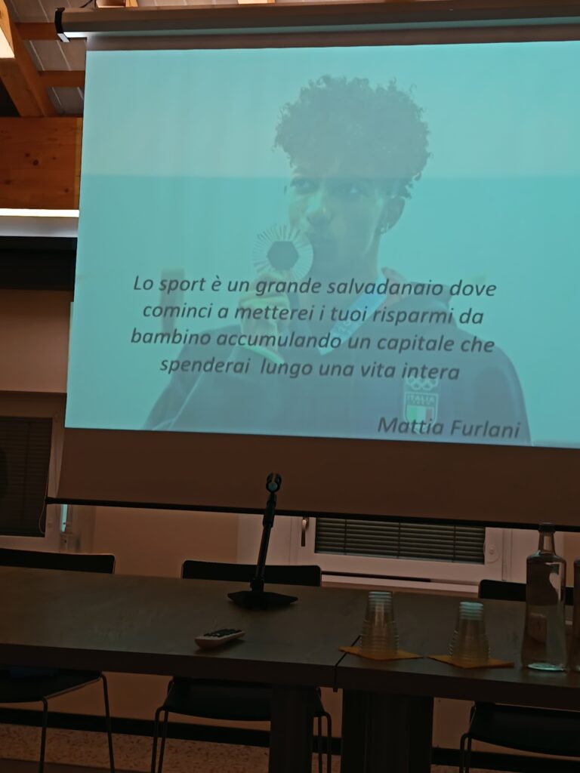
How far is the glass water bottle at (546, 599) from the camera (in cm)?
224.0
